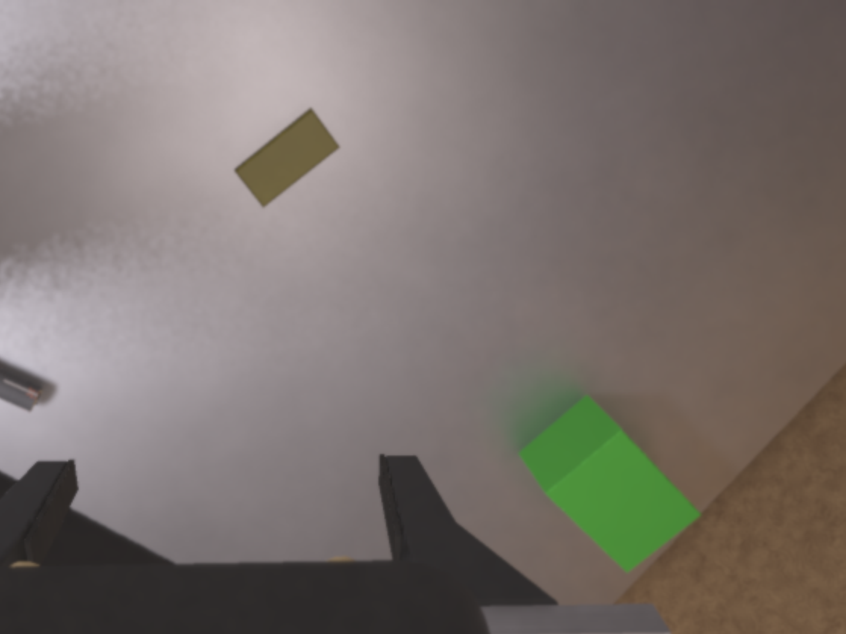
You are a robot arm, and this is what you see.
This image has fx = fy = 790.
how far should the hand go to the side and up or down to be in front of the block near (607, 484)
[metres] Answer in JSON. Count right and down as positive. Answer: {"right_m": 0.168, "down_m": 0.139}
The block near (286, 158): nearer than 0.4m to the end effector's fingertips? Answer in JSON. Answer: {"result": true}
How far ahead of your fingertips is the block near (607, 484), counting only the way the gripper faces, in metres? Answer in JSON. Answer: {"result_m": 0.228}
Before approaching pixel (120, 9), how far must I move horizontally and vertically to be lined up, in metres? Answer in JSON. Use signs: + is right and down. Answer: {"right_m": -0.066, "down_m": -0.083}
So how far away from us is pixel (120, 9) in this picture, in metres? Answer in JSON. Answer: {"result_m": 0.349}
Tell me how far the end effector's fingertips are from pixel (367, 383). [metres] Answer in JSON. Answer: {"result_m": 0.288}
